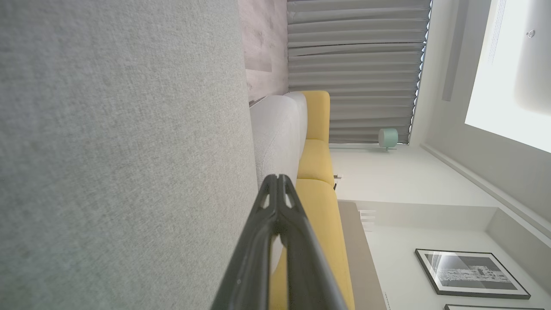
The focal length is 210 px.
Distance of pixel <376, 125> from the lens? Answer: ~3.49 metres
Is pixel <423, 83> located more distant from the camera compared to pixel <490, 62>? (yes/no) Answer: yes
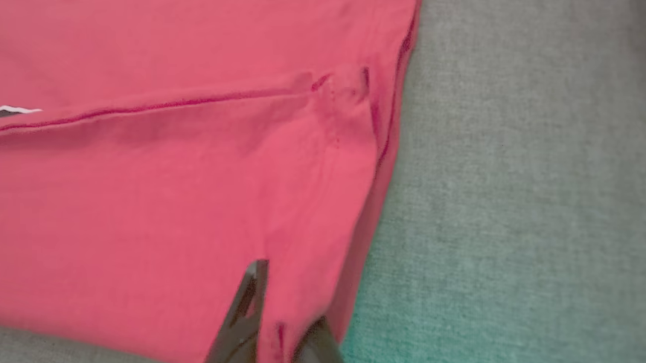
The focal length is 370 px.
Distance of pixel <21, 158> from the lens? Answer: ~0.14 metres
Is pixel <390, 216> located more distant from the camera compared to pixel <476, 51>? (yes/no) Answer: no
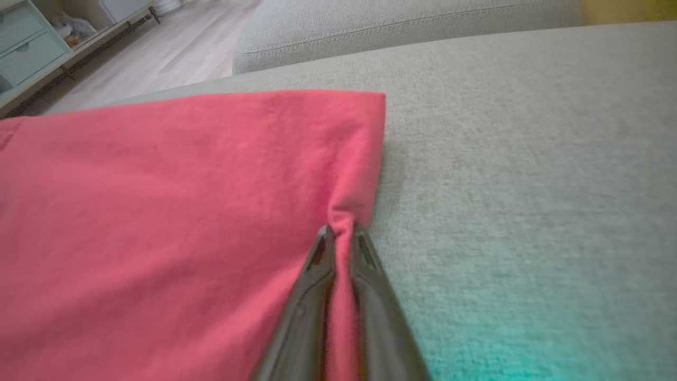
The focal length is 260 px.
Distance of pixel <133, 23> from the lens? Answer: ~2.24 metres
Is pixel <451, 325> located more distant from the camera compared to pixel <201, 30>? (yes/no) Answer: no
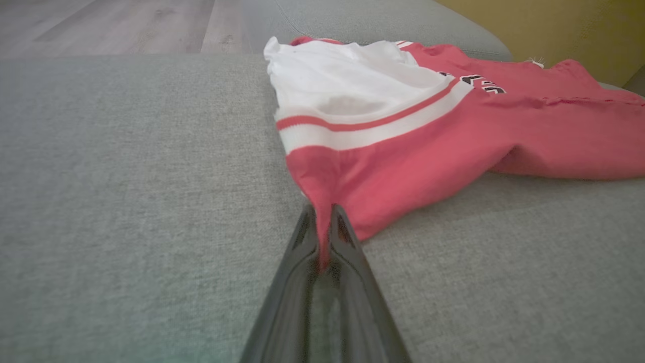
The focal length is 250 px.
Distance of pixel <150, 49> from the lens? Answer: ~1.03 metres
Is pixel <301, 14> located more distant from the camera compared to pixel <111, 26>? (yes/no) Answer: no
